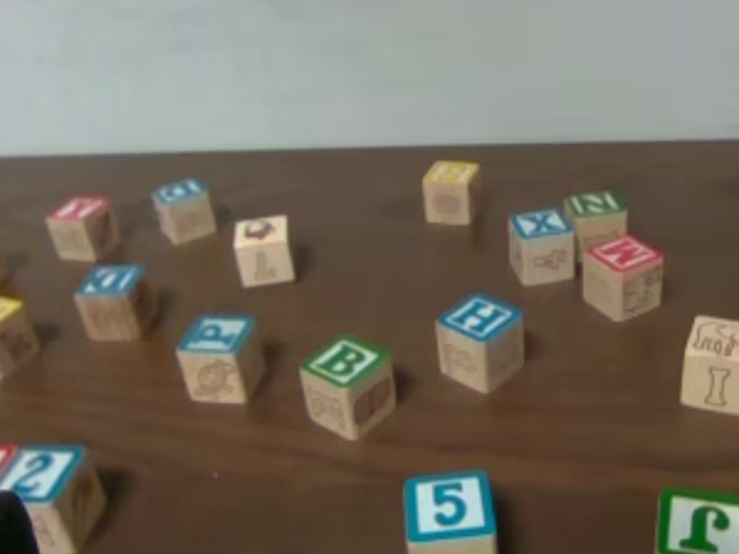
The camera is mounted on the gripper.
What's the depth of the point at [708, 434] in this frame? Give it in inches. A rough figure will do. 13 inches.
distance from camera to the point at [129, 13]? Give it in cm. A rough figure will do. 63 centimetres.
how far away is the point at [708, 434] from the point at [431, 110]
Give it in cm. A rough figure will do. 36 centimetres.
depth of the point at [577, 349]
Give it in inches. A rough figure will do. 15 inches.
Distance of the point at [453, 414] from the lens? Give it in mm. 362 millimetres.
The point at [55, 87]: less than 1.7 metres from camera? Yes.
